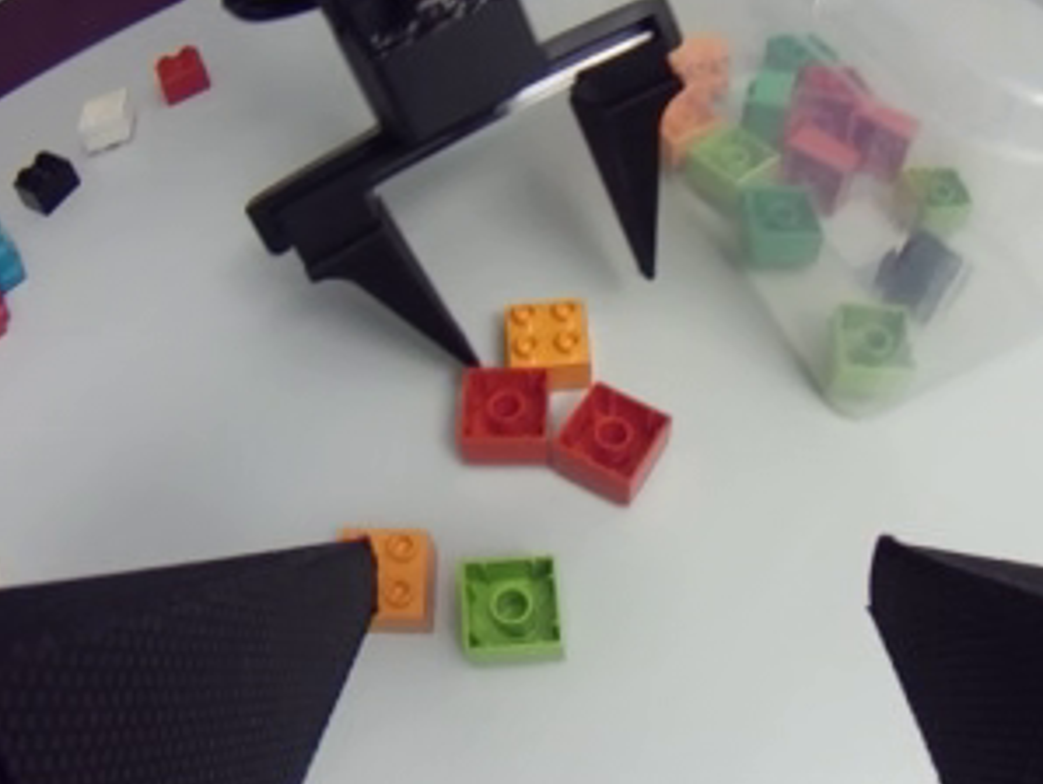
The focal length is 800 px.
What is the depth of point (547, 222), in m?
0.372
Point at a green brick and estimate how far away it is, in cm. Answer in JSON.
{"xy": [512, 628], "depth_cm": 24.0}
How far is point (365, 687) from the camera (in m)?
0.243
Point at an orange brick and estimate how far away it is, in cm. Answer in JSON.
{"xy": [544, 327], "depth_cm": 31.2}
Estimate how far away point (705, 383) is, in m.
0.321
